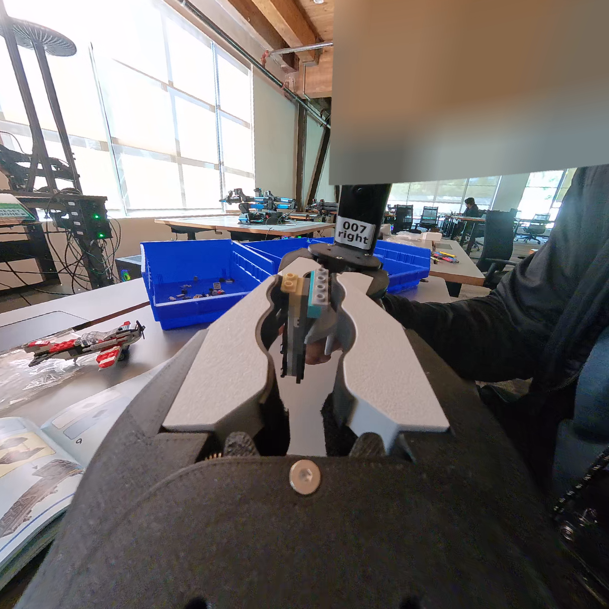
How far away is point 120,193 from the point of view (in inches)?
101.32

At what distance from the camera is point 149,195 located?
2.857 meters

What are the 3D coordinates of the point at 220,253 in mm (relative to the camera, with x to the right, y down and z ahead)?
(-223, -137, 682)

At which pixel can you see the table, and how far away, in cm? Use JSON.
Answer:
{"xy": [108, 296], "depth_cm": 55.1}

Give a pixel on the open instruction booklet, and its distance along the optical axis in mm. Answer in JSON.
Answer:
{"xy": [36, 461], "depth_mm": 182}

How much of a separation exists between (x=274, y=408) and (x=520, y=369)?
1.057ft

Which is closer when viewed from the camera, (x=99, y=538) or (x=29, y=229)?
(x=99, y=538)

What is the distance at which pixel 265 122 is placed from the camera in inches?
172.13

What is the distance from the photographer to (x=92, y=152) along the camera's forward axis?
2304 mm

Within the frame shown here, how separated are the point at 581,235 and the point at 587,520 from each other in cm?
25.9

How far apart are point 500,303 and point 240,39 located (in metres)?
4.898

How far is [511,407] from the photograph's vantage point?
0.340 m

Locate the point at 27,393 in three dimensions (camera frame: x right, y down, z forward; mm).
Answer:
(-304, 97, 281)

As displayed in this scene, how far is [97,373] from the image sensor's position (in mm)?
319

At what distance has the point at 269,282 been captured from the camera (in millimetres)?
122

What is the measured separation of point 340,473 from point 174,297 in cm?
56.9

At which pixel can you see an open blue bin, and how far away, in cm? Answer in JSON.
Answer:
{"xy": [197, 263], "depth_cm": 66.1}

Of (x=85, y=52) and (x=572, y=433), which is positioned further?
(x=85, y=52)

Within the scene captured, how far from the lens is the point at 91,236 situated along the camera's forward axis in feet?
3.975

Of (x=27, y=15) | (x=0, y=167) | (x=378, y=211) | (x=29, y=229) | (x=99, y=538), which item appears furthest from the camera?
(x=27, y=15)
